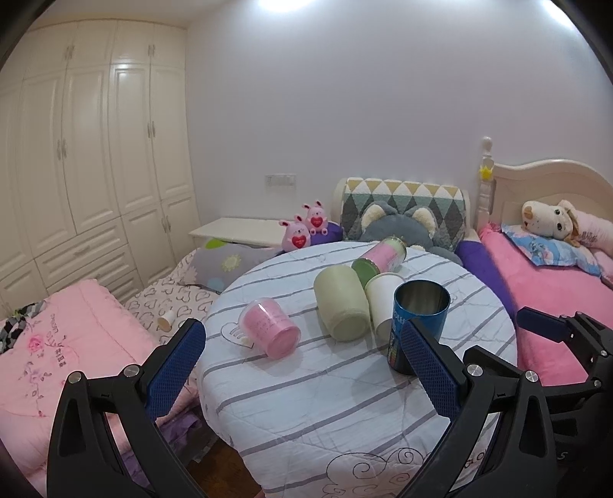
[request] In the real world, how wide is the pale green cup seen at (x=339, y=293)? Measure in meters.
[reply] 0.071 m
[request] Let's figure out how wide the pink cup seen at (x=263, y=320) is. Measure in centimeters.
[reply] 5.7 cm
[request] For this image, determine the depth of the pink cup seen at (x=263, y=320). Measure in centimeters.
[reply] 29.2 cm
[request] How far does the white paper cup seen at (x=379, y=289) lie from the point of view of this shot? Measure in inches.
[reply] 13.1 in
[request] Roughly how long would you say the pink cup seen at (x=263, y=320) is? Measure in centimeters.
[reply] 8.6 cm
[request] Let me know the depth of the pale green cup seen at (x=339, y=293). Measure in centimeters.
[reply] 32.5 cm
